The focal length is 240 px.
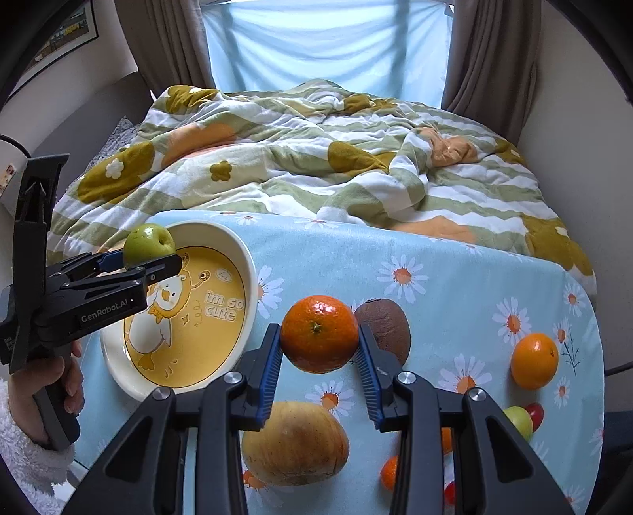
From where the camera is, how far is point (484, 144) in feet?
2.153

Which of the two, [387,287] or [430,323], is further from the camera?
[387,287]

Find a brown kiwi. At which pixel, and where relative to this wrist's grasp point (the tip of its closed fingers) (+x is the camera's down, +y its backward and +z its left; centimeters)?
(385, 323), offset (0.4, -5.3, -5.2)

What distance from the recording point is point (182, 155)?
642 mm

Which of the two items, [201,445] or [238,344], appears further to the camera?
[238,344]

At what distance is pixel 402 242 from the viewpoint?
263mm

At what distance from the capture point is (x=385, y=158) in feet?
2.041

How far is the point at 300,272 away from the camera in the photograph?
250mm

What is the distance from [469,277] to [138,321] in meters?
0.381

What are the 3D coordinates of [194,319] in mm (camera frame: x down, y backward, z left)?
(49, -220, 124)

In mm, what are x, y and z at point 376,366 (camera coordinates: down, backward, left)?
(34, -81, -22)

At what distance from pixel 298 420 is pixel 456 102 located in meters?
1.405

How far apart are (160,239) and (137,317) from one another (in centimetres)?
11.5

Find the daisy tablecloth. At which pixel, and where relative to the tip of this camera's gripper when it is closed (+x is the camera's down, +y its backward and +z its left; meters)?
(455, 277), offset (-0.029, -0.107, -0.151)

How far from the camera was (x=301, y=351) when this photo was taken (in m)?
0.097

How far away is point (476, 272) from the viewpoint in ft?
0.779

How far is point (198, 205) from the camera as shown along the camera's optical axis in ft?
1.959

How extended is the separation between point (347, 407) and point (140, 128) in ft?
3.752

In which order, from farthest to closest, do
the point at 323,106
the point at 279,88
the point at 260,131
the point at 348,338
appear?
1. the point at 279,88
2. the point at 323,106
3. the point at 260,131
4. the point at 348,338

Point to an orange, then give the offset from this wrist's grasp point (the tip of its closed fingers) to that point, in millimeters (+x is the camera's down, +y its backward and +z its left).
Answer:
(319, 332), offset (-12, 32, 0)
